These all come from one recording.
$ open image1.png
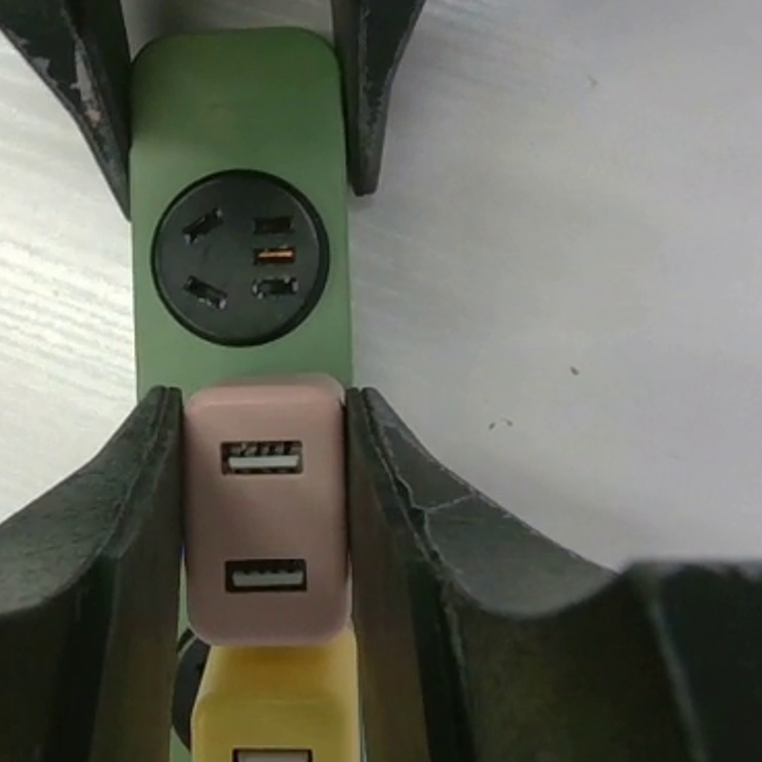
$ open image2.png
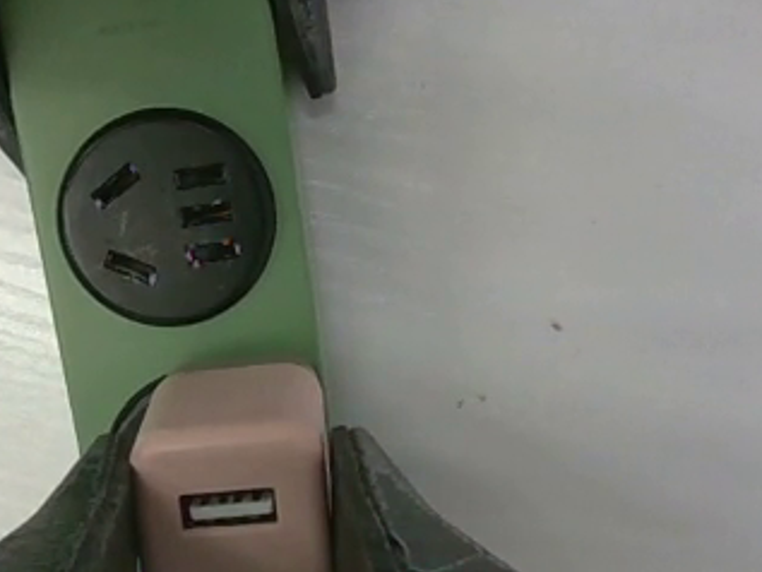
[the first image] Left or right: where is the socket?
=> Left.
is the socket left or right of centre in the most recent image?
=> Left.
